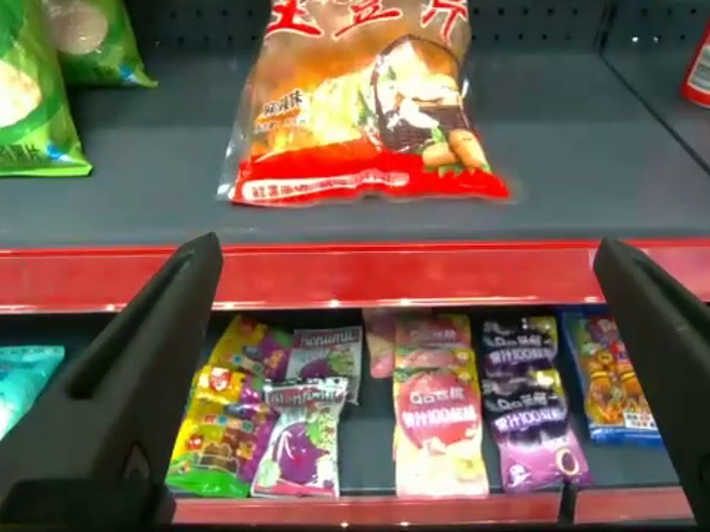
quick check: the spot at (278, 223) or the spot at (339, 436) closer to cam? the spot at (278, 223)
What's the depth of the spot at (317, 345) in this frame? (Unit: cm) 70.6 cm
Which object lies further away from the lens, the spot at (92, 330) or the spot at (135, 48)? the spot at (92, 330)
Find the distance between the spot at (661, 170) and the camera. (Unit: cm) 33.4 cm
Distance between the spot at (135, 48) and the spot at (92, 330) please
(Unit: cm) 42.5 cm
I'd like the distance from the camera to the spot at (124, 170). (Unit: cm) 34.9 cm
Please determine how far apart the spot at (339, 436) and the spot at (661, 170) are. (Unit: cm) 46.8 cm
